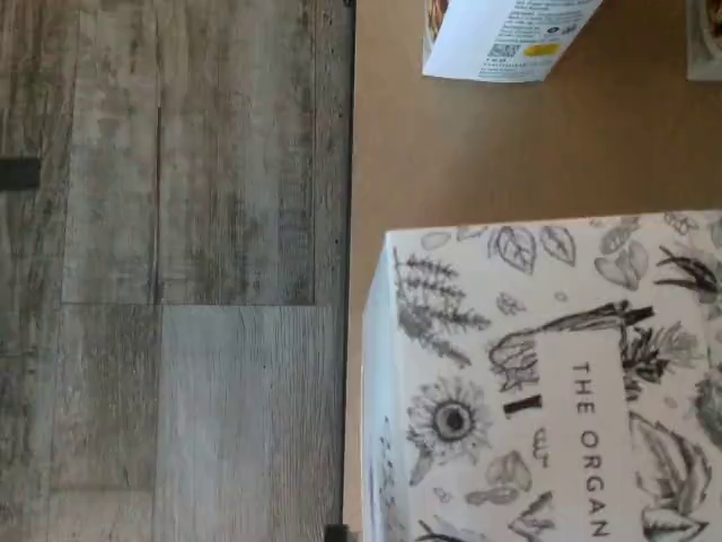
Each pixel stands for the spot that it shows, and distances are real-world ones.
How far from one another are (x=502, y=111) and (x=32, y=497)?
308 mm

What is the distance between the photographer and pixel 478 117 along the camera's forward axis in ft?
1.049

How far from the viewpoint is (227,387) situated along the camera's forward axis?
14.53 inches

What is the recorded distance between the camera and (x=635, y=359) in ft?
0.394

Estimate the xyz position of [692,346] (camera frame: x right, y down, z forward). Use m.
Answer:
(0.057, 0.011, 0.121)

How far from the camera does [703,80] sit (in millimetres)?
327

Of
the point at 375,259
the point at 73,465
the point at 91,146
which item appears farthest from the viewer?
the point at 91,146

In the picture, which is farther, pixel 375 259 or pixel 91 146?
pixel 91 146

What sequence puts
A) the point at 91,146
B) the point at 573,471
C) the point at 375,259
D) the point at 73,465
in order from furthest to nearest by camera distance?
the point at 91,146 → the point at 73,465 → the point at 375,259 → the point at 573,471

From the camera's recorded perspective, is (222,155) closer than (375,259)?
No

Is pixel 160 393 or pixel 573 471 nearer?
pixel 573 471

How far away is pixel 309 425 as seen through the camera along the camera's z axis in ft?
1.212

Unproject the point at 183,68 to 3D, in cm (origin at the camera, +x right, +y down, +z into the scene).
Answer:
(-10.7, -12.3, 39.2)

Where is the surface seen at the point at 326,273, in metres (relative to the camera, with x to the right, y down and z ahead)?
(-0.025, -0.005, 0.381)

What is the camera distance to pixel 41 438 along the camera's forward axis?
36.0cm

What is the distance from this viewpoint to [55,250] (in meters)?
0.373

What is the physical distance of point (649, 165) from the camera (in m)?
0.321

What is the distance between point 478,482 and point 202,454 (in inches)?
10.84

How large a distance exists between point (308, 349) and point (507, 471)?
26.4 cm

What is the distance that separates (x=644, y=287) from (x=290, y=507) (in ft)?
0.929

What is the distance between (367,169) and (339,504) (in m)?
0.178

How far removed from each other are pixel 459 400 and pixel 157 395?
0.282 metres

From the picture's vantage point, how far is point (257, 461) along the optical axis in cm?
36.5
